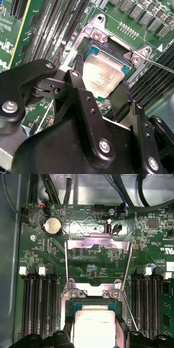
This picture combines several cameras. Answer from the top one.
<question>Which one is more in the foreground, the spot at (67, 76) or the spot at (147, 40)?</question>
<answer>The spot at (67, 76), it seems.</answer>
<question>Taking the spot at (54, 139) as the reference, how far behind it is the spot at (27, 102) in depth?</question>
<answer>3 centimetres.</answer>
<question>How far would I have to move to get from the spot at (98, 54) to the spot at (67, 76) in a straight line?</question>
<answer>Approximately 5 centimetres.</answer>
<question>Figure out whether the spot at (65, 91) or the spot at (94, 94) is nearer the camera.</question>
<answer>The spot at (65, 91).</answer>
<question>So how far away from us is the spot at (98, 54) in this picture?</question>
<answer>It's 14 centimetres away.</answer>
